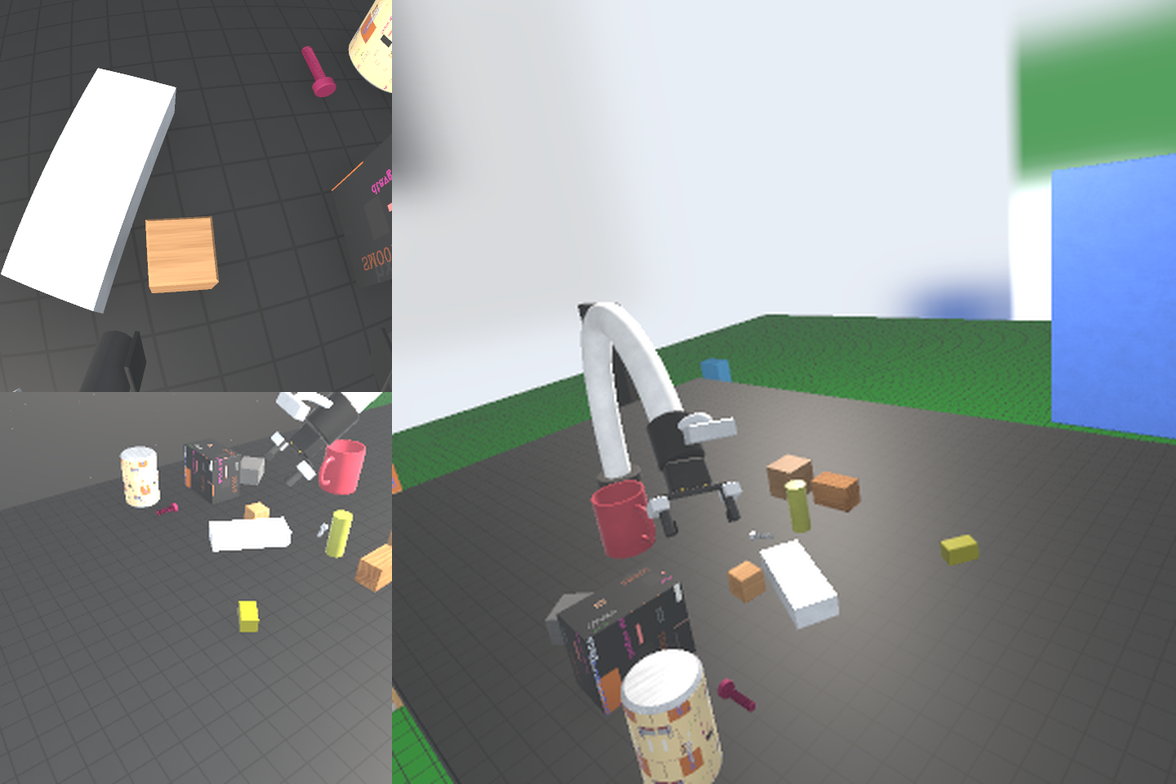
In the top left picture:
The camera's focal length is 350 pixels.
Seen from the camera, the bolt near [322, 82] lies at a depth of 10 inches.
The block near [181, 254] sits 7 inches from the camera.
The surface at [123, 112] has a depth from the camera of 8 inches.
Of the surface at [287, 162] and the surface at [251, 23], the one farther from the camera is the surface at [251, 23].
In this image, the depth of the surface at [127, 129] is roughly 8 inches.
Relative to the camera, the surface at [38, 92] sits at a depth of 10 inches.
